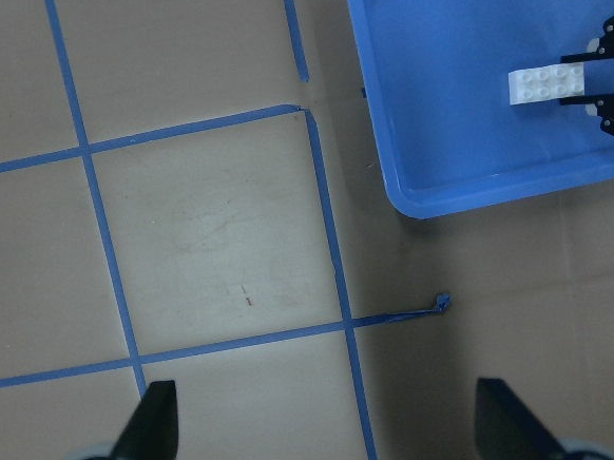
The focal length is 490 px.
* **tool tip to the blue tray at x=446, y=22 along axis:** 352 millimetres
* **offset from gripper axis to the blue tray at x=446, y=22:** 140 millimetres right / 205 millimetres up
